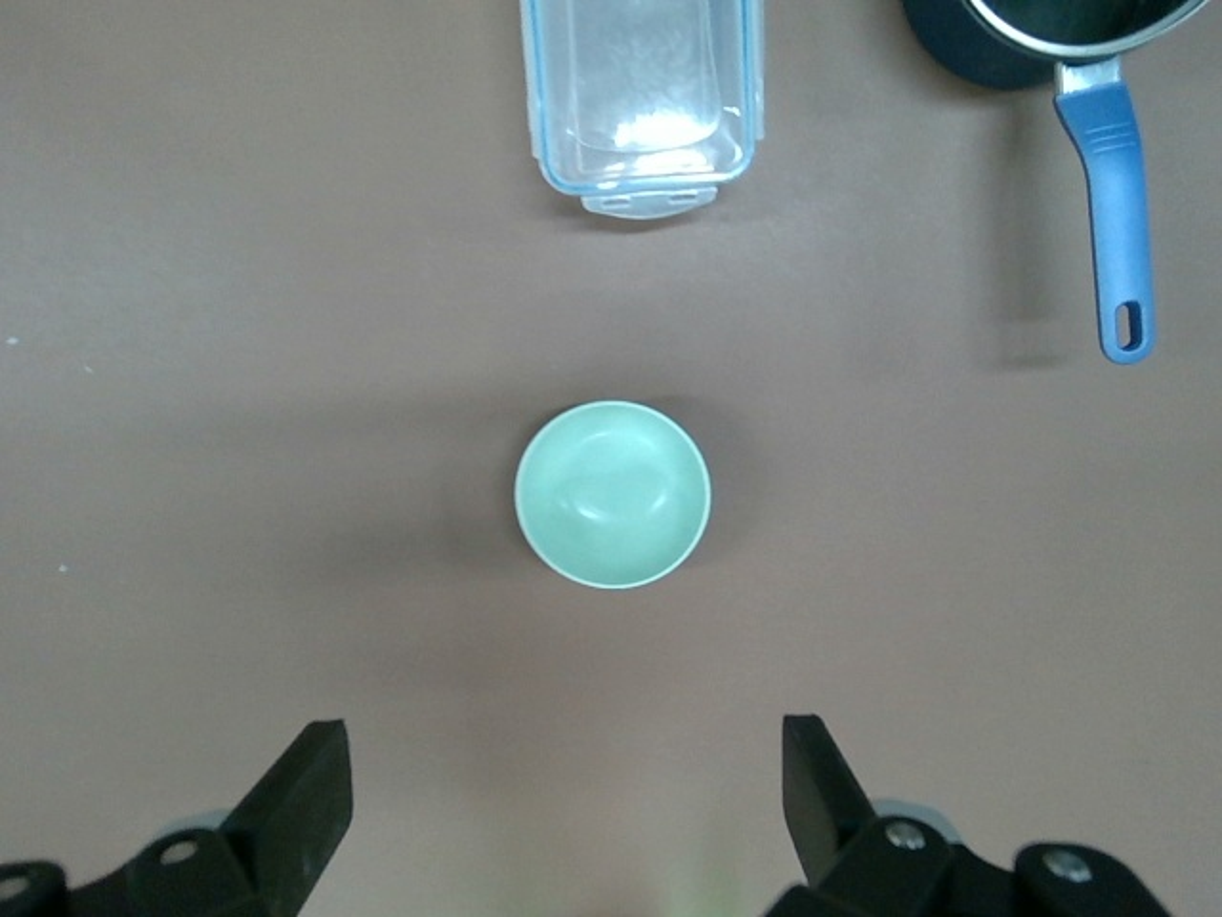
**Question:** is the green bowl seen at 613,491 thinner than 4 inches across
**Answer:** no

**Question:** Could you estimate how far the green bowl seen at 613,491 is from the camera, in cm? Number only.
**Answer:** 55.7

